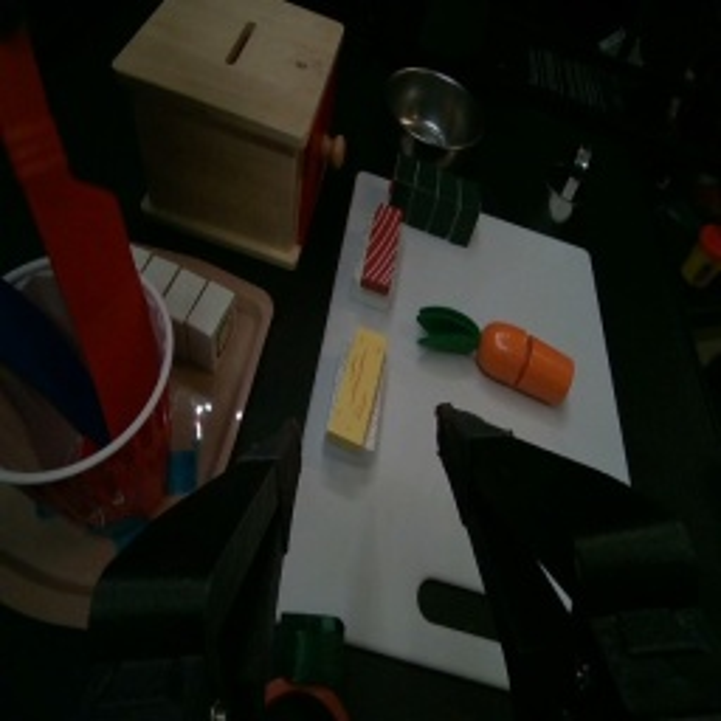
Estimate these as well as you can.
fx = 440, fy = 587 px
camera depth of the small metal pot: 54.0 cm
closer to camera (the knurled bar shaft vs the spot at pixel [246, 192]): not visible
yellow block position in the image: [361, 390]
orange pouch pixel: not in view
